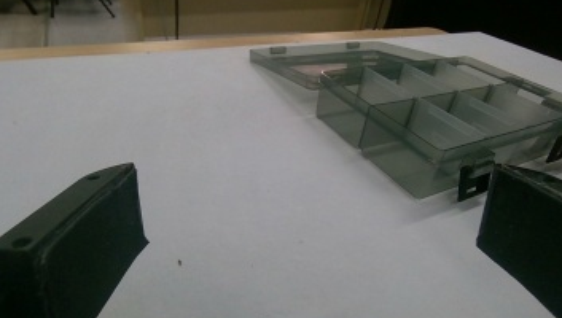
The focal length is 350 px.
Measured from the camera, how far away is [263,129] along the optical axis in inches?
11.24

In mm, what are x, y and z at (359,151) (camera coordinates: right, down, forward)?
(61, -5, 273)

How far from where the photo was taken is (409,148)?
22.2cm

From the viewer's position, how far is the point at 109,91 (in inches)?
12.32

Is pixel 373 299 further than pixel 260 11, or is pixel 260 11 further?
pixel 260 11

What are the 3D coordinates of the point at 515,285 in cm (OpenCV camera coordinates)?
(12.6, 6.8, 18.5)

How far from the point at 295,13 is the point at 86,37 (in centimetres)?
151.3

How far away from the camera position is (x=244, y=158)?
0.824 ft

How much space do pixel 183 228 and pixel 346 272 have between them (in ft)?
0.301

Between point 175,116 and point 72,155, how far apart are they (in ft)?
0.279

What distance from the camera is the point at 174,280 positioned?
0.163m

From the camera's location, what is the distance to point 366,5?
182.5 cm

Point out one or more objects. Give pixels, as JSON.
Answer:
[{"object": "box", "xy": [448, 113]}]

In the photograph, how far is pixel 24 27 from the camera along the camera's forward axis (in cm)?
235.1

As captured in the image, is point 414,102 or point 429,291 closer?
point 429,291

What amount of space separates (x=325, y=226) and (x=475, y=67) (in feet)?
0.911

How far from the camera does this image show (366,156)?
0.265 metres

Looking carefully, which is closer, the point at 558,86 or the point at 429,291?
the point at 429,291
